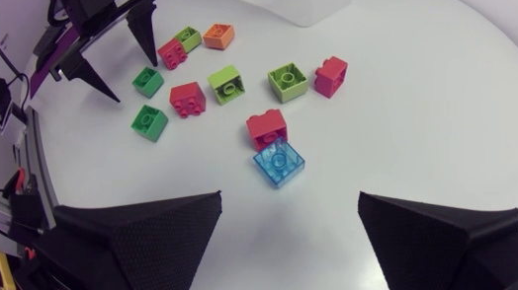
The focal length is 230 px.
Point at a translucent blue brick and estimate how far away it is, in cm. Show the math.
Location: (280, 162)
Opposite edges: (267, 146), (292, 176)
Span in the image = √((292 − 267)² + (176 − 146)²) = 39 px
True span ≈ 3.4 cm
Distance from the camera = focal length × true span / span in the image = 230 × 3.4 / 39 = 20.1 cm
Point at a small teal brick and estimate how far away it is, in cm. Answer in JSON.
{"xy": [148, 81], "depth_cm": 24.1}
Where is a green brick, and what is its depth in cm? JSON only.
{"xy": [150, 121], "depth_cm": 21.1}
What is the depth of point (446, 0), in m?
0.38
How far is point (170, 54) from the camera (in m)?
0.25
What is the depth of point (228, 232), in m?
0.18
